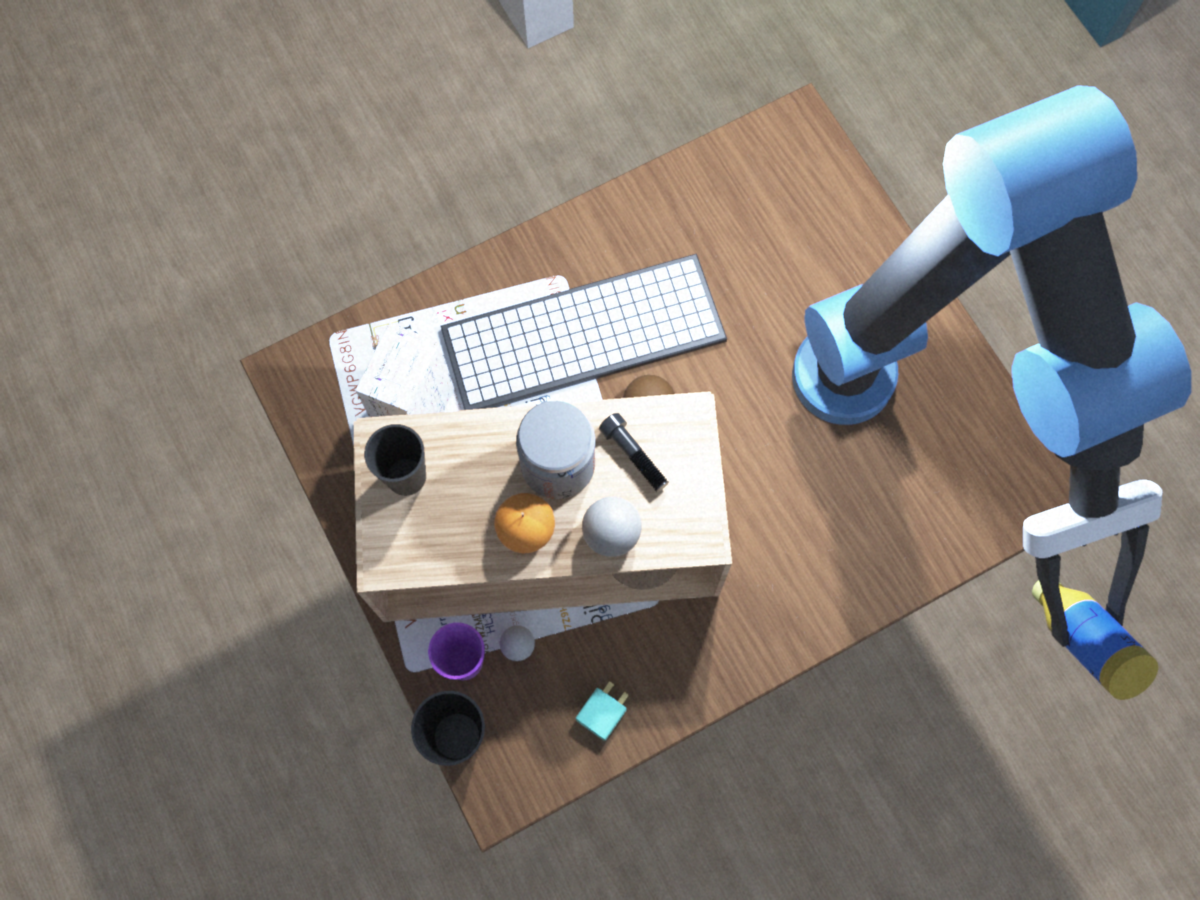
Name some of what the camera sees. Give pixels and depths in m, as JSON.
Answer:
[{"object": "jar", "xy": [556, 449], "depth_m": 1.421}]

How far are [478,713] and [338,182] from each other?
65.73 inches

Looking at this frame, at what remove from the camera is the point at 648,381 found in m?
1.687

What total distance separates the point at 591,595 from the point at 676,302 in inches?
16.07

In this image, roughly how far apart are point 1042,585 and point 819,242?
2.232 feet

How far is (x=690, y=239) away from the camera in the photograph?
1819 millimetres

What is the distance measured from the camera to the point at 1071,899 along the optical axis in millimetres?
2432

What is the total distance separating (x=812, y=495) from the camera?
5.602ft

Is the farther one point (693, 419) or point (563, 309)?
point (563, 309)

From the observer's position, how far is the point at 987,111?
2933 mm

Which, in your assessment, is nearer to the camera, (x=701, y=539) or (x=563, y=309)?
(x=701, y=539)

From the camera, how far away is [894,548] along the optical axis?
168.6cm

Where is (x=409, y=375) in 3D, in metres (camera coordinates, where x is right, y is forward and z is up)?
(-0.226, 1.583, 0.088)

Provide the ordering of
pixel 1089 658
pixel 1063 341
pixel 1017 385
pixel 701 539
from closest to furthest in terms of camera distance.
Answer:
1. pixel 1063 341
2. pixel 1017 385
3. pixel 1089 658
4. pixel 701 539

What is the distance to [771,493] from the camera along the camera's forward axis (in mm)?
1709

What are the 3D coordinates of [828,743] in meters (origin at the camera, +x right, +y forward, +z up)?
(0.432, 2.520, -0.554)

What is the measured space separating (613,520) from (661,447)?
0.136 meters

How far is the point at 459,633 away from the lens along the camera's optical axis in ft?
5.267
